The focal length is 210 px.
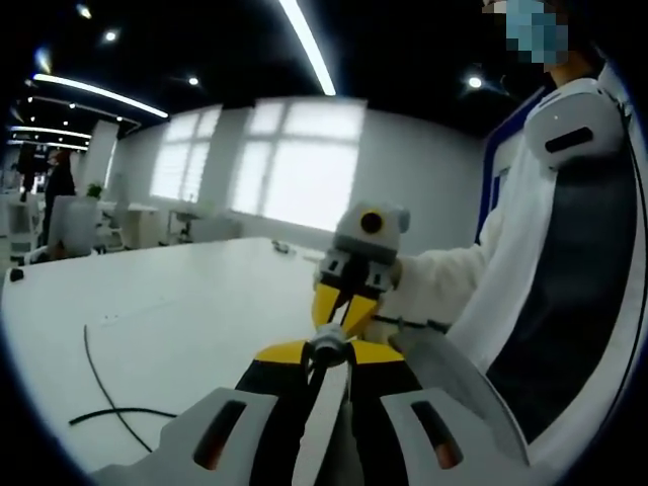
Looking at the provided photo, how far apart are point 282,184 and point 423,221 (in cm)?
173.3

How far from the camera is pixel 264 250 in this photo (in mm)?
1603

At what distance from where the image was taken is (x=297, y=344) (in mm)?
98

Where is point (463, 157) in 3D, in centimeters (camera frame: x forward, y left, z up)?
(206.7, -166.0, 105.6)

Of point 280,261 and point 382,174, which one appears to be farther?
point 382,174

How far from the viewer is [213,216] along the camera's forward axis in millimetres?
2744

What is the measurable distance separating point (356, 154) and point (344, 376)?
7.739ft

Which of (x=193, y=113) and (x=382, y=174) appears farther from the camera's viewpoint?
(x=193, y=113)

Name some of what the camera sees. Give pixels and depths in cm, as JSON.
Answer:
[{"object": "gland", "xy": [326, 344], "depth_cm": 10.1}]

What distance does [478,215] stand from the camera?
208.0 centimetres

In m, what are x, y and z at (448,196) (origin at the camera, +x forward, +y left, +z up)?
(2.157, -1.404, 0.548)

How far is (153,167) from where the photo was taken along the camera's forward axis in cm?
297.9

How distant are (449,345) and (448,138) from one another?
2.69m

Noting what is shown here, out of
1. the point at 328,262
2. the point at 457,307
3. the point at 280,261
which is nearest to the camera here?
the point at 328,262

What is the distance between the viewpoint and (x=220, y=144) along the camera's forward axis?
8.718 ft

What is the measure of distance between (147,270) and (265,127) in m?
2.51

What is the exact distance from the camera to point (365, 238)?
24.3 cm

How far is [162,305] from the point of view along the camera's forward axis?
495 millimetres
